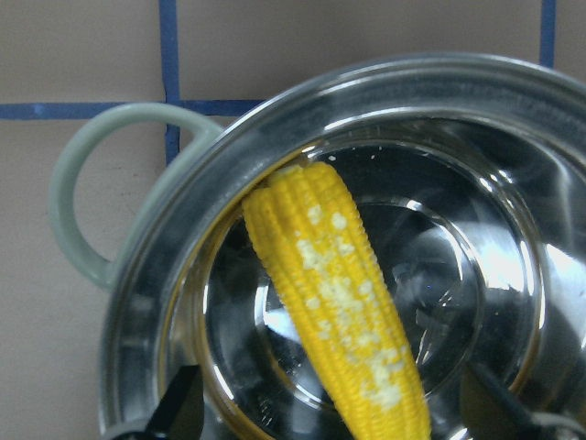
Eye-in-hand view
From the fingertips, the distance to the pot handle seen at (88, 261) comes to 9.6 cm.
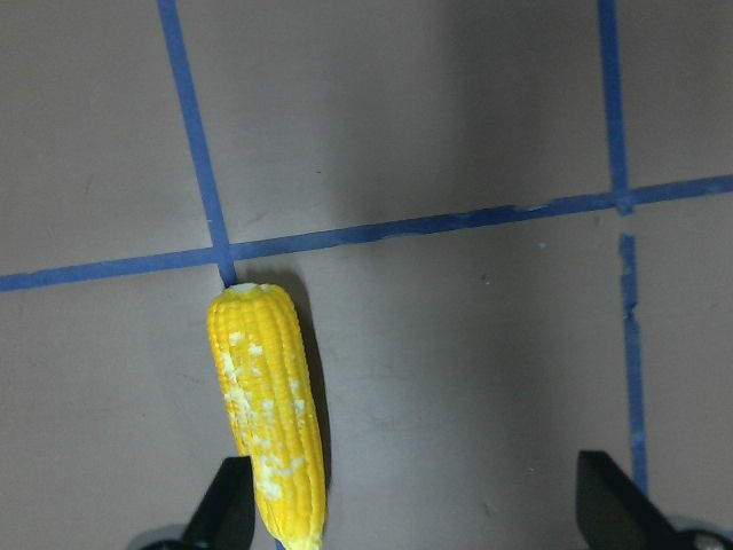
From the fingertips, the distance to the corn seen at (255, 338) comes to 13.8 cm.
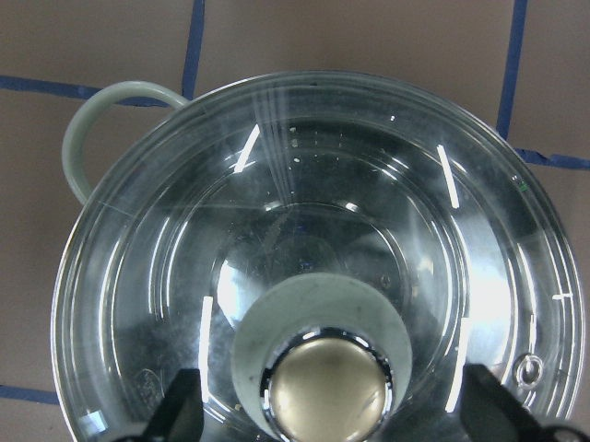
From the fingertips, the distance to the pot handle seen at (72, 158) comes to 15.5 cm.
